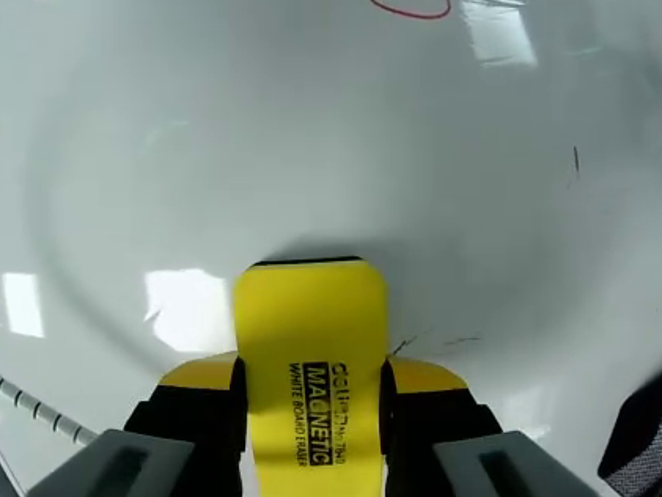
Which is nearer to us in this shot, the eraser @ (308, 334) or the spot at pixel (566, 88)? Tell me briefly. Pretty sure it's the eraser @ (308, 334).
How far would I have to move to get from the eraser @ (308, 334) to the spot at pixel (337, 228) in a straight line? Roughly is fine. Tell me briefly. Around 48 millimeters, point to point.
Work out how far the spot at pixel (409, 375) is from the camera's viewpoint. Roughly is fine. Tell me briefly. Roughly 89 millimeters from the viewpoint.
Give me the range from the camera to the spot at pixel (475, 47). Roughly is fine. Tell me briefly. Roughly 125 millimeters from the viewpoint.
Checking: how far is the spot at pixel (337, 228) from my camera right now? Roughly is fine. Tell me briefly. I'd estimate 129 millimeters.
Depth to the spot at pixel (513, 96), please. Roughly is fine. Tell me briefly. Estimated at 126 millimeters.
